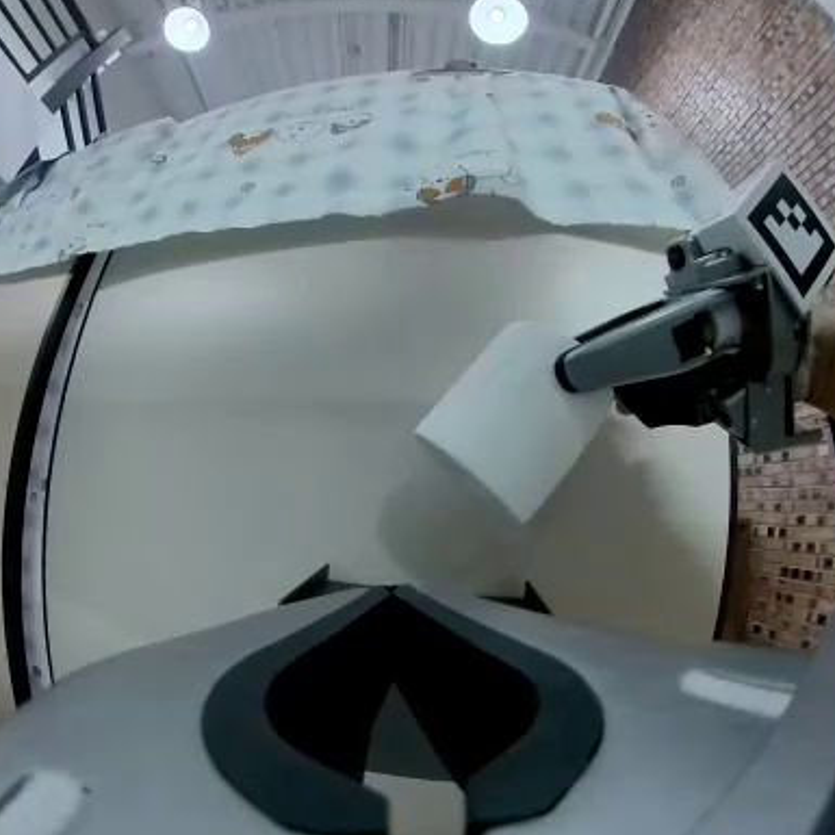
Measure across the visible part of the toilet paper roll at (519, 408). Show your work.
Physical span ~ 8.5 cm
Opposite edges: (470, 366), (579, 459)
Apparent span = sqrt((579 - 470)**2 + (459 - 366)**2) = 143 px
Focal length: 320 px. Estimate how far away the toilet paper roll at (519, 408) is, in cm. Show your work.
Depth = focal length * physical span / apparent span = 320 * 8.5 / 143 = 19.0 cm
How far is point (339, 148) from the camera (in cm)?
35.3
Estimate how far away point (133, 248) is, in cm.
42.3
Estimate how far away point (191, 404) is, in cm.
34.4
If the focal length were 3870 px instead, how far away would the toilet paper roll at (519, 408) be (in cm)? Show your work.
Depth = focal length * physical span / apparent span = 3870 * 8.5 / 143 = 230.0 cm
